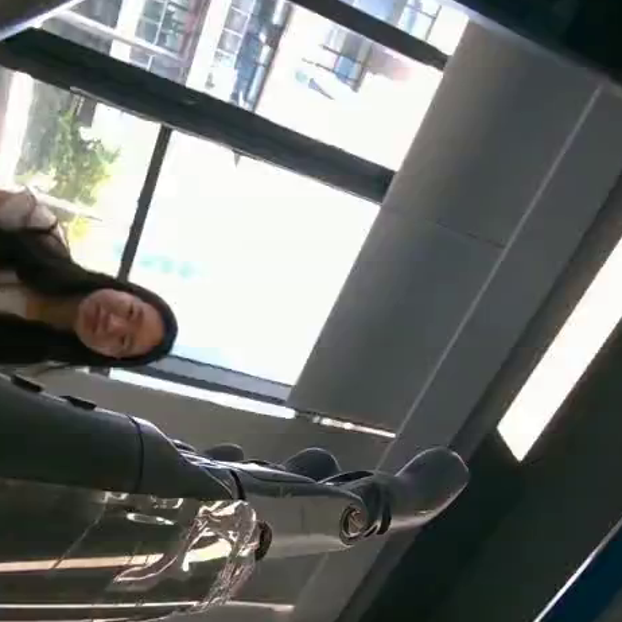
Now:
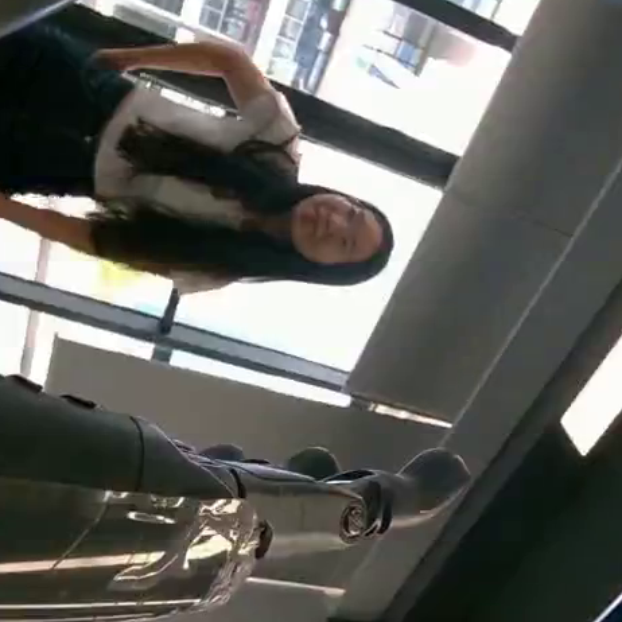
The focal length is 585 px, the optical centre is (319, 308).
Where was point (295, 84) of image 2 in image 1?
[235, 97]
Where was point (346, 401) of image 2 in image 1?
[290, 414]
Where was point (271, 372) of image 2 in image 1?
[211, 388]
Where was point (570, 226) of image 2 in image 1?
[503, 238]
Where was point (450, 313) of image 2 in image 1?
[391, 323]
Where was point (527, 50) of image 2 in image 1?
[458, 69]
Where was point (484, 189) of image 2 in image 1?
[419, 205]
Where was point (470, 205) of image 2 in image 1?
[407, 219]
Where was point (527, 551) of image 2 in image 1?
[470, 555]
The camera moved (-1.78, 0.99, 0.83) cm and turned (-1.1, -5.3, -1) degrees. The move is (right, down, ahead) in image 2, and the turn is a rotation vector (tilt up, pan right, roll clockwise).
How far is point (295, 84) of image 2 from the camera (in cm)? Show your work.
Same point in image 1: (235, 97)
Lens distortion: small
Without the rotation = (235, 97) rotated by (1.1, 5.3, 1) degrees = (293, 85)
Shift in x = 293 - 295 = -2 px, too small to triangulate
Depth: about 261.7 cm
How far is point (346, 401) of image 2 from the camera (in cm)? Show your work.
Same point in image 1: (290, 414)
Lens distortion: small
Without the rotation = (290, 414) rotated by (1.1, 5.3, 1) degrees = (342, 402)
Shift in x = 342 - 346 = -4 px, too small to triangulate
Depth: about 328.9 cm
